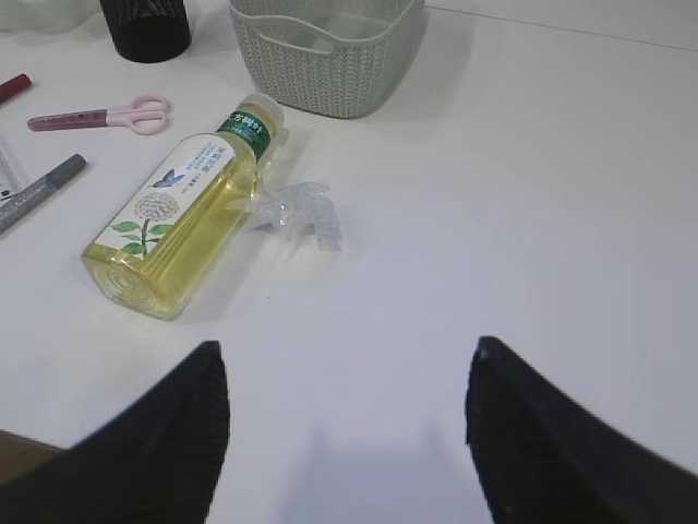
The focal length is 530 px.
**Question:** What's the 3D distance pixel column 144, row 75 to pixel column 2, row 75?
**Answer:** My estimate is 14.1 centimetres.

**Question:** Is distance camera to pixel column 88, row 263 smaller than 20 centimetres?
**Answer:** No

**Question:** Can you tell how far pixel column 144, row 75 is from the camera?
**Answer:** I'd estimate 54.7 centimetres.

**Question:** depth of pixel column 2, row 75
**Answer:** Pixel column 2, row 75 sits about 54.2 centimetres away.

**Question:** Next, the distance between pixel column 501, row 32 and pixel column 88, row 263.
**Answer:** My estimate is 49.9 centimetres.

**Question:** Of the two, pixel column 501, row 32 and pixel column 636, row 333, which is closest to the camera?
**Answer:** Pixel column 636, row 333 sits closer.

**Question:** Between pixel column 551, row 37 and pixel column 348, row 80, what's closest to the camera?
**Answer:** Pixel column 348, row 80 is nearer the lens.

